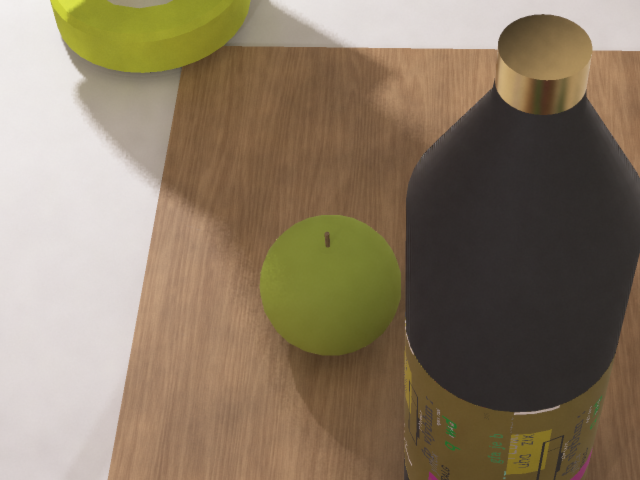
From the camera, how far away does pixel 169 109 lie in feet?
2.76

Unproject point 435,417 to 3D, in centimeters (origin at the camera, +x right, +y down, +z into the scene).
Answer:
(4.8, 7.4, 54.8)

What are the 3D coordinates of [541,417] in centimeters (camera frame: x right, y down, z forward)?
(8.8, 7.1, 52.1)

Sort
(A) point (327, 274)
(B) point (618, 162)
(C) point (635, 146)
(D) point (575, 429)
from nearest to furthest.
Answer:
1. (B) point (618, 162)
2. (D) point (575, 429)
3. (A) point (327, 274)
4. (C) point (635, 146)

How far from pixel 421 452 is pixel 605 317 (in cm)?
13.7

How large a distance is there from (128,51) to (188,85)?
44 millimetres

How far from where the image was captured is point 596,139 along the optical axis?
1.450 ft

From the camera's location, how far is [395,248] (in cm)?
76.2

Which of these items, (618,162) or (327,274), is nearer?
(618,162)

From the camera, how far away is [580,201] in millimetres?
443

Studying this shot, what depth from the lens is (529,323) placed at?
1.531ft

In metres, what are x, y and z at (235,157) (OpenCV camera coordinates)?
(-0.052, -0.051, 0.811)

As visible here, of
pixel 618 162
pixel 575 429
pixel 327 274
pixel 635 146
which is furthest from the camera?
pixel 635 146

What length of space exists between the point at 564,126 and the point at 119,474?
35.1 cm

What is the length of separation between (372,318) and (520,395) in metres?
0.18

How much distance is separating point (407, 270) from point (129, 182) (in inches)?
13.36

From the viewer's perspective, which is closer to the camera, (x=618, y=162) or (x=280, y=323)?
(x=618, y=162)

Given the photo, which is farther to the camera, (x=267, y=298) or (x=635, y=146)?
(x=635, y=146)

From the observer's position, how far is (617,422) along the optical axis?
2.251 feet

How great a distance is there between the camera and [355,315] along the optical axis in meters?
0.67

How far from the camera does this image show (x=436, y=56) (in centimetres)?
85.6

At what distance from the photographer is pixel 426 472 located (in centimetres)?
59.4

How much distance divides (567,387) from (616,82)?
1.225 feet
